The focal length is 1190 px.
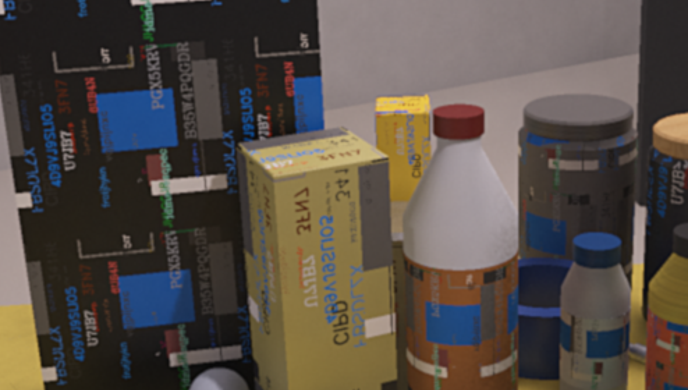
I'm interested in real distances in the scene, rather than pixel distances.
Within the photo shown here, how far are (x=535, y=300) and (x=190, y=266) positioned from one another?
27.5 centimetres

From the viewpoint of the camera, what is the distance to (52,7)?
0.699m

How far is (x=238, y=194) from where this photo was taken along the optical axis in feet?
2.475

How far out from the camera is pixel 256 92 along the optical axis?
735 mm

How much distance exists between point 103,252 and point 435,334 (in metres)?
0.215

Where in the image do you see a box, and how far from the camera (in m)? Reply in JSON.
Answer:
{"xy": [145, 166], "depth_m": 0.739}

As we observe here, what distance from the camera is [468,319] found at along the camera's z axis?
2.276ft

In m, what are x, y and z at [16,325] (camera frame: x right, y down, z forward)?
(-0.256, 0.102, 0.941)

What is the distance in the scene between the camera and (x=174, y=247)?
759mm

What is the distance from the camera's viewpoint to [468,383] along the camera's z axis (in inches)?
27.87

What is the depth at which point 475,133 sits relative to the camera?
67.9 cm

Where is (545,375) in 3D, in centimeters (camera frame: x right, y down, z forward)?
(13.8, 12.3, 81.3)

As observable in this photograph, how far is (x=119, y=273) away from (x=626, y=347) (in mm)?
328

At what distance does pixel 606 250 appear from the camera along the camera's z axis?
0.743 m

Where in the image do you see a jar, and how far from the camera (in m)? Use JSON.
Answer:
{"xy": [575, 174], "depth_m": 0.866}
